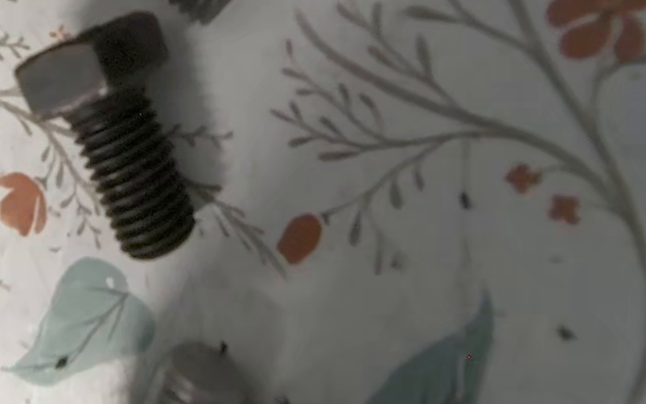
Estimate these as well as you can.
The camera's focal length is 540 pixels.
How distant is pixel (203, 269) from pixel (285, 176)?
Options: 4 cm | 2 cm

2 cm

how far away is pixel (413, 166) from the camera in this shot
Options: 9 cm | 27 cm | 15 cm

9 cm

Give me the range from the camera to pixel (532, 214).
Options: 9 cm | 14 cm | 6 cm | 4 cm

9 cm

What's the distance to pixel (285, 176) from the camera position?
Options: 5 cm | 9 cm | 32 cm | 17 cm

9 cm

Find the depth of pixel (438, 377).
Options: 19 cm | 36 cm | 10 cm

10 cm

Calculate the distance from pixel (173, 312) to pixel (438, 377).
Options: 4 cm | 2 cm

4 cm

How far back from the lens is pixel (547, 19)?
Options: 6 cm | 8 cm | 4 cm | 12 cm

8 cm

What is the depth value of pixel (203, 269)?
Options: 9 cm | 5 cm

9 cm

